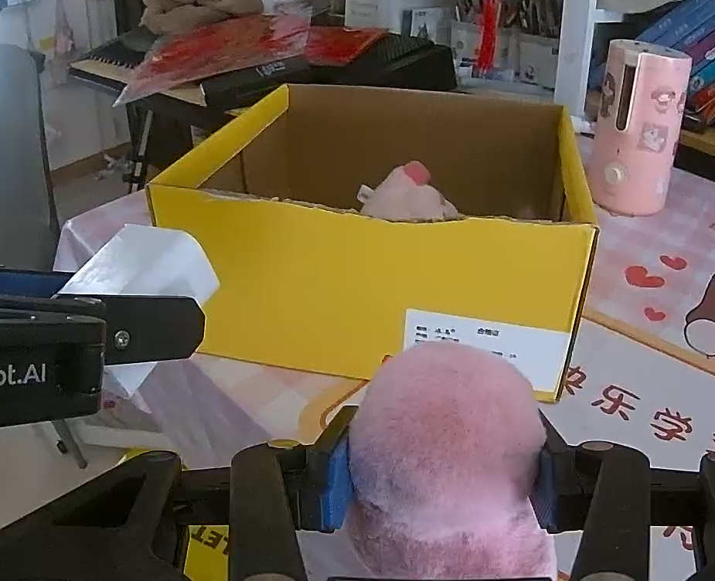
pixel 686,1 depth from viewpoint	59.3 centimetres
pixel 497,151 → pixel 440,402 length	36.9 centimetres
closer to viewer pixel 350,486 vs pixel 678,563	pixel 350,486
